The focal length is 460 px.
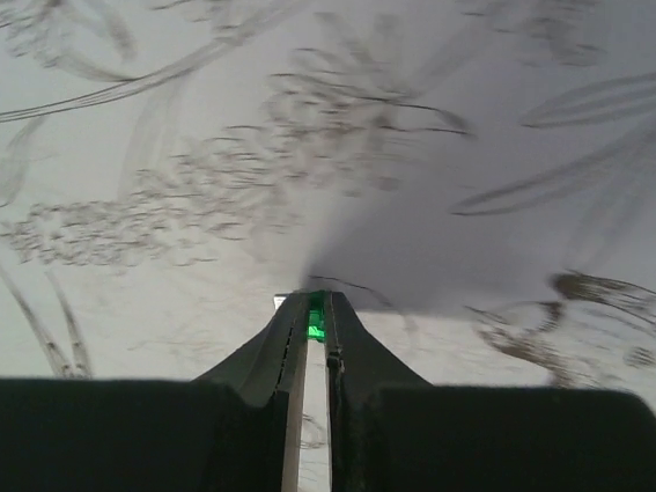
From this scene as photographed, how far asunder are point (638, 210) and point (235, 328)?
131mm

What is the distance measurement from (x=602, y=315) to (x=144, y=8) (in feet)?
0.516

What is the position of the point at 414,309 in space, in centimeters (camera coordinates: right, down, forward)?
(2.8, 2.1, 14.8)

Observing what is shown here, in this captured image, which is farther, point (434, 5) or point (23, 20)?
point (23, 20)

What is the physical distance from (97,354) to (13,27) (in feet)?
0.411

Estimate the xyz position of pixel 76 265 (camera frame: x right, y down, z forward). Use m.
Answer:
(-0.095, 0.007, 0.169)

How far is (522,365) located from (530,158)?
7.0 centimetres

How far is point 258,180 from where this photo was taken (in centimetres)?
13.8

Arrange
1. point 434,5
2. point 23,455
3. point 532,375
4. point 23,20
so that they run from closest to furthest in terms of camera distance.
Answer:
point 23,455 → point 434,5 → point 23,20 → point 532,375

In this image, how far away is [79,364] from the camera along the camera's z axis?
0.195 metres

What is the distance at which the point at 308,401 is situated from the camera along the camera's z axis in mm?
177

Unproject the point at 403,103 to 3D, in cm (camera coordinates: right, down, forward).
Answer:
(2.0, -3.7, 11.9)

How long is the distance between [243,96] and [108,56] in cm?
4.2

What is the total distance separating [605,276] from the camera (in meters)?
0.130

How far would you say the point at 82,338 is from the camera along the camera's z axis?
187 mm

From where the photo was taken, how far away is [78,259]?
16.7 cm

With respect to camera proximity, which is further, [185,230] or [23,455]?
[185,230]

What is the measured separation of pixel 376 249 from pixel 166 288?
80mm

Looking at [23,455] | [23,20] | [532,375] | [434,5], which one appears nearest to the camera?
[23,455]

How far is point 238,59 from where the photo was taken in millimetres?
122

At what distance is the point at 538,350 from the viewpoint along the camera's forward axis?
0.146 meters

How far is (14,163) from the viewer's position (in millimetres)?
153
